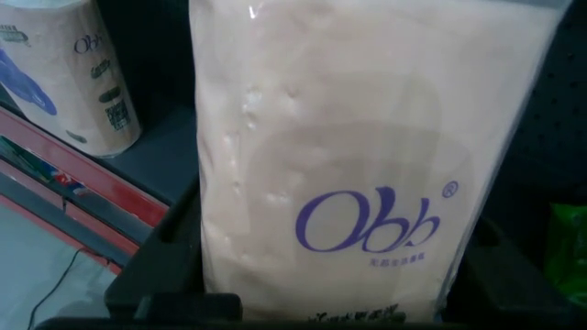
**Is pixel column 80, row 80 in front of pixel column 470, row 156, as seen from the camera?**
No

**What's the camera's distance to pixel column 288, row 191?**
6.1 cm

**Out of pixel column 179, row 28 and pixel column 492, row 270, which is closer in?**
Pixel column 492, row 270

